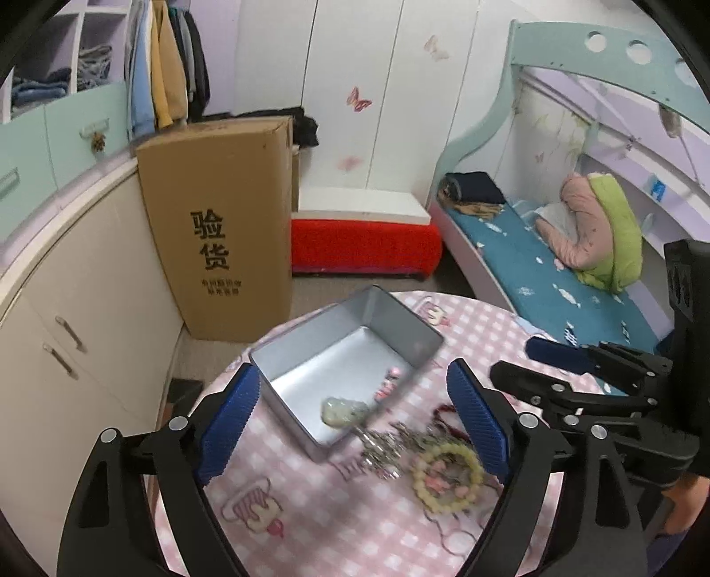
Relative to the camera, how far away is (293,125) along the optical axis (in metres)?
0.93

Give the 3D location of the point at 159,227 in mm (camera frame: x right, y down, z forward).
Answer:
(-605, -215, 695)

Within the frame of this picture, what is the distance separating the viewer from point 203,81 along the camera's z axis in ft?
2.52

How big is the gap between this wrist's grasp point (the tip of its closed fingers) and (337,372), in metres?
0.14

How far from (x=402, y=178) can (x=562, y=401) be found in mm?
1526

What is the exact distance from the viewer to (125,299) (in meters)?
0.60

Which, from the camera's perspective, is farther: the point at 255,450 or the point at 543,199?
the point at 543,199

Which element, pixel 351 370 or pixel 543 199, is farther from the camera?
pixel 543 199

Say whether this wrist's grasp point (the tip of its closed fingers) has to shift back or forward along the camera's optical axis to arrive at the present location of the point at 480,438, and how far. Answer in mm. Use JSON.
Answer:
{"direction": "back", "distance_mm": 56}

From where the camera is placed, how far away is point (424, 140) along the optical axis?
1.27 metres

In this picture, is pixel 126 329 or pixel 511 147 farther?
pixel 511 147

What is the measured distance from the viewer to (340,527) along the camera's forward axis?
0.16 meters

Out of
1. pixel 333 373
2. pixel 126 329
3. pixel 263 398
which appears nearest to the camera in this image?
pixel 263 398

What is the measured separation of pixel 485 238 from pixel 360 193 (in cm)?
67.3

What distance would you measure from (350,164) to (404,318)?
1301 millimetres

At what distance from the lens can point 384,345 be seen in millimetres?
302

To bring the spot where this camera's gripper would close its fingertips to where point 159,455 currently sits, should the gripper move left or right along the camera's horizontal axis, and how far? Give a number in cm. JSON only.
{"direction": "left", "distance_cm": 5.3}

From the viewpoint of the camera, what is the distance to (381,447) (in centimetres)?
21.8

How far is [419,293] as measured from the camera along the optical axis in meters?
0.37

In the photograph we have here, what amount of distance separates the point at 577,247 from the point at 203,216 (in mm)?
1639

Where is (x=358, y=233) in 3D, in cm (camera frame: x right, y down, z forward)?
(3.8, -28.5, 123.8)

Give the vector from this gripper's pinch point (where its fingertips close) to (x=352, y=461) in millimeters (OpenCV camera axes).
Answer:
(2, 109, 76)

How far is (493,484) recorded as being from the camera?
0.624 feet

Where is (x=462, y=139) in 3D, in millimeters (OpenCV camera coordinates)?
(621, -867, 1254)

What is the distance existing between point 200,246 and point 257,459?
755 millimetres

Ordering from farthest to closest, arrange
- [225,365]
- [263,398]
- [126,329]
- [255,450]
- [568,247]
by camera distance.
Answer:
[568,247]
[225,365]
[126,329]
[263,398]
[255,450]

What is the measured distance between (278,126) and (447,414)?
728 mm
